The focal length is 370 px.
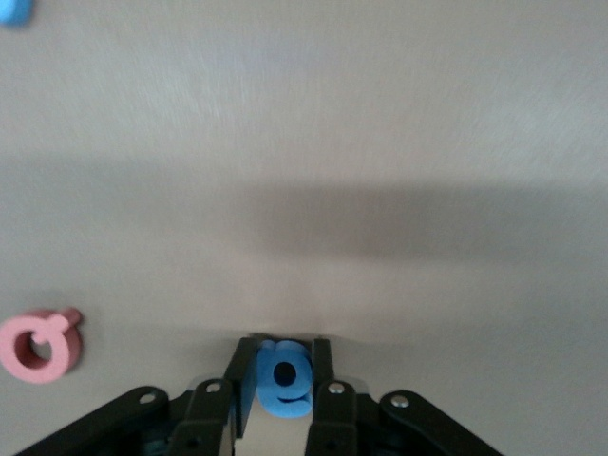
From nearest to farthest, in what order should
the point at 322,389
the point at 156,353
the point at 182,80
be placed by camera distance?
the point at 322,389, the point at 182,80, the point at 156,353

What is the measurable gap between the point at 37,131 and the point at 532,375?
0.23m

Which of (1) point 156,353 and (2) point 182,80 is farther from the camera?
(1) point 156,353

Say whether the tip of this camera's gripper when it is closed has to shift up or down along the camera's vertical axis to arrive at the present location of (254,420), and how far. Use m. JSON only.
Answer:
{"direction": "down", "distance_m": 0.025}

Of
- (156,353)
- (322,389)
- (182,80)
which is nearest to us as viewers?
(322,389)

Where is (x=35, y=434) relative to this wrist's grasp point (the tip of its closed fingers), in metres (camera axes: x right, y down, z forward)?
(-0.119, 0.035, 0.011)

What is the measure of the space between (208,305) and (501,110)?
0.465ft

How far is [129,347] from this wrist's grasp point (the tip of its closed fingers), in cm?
7.0

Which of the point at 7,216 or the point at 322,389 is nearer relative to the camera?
the point at 322,389

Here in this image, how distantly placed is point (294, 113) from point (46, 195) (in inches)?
4.30

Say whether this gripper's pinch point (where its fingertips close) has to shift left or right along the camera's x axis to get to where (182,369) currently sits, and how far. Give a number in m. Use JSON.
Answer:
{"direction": "left", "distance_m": 0.046}

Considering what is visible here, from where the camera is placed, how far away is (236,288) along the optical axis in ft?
0.52

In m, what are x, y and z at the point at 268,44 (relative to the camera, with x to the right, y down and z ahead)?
(-0.015, -0.071, 0.138)

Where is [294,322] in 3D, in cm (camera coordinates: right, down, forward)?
(-0.5, 3.9, 15.9)

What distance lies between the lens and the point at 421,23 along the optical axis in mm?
134

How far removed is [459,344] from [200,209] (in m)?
0.12

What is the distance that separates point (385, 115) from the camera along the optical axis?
0.14m

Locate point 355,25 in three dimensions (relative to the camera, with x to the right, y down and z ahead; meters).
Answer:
(0.018, -0.077, 0.135)

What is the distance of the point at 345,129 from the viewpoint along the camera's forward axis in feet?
0.47

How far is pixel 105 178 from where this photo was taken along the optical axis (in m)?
0.15

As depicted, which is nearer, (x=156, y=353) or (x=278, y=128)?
(x=278, y=128)

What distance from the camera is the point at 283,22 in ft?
0.45

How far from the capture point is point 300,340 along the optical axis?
16.1 cm

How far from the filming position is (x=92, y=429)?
0.328ft

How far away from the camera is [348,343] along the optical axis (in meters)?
0.16

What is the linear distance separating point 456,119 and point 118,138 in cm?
13.3
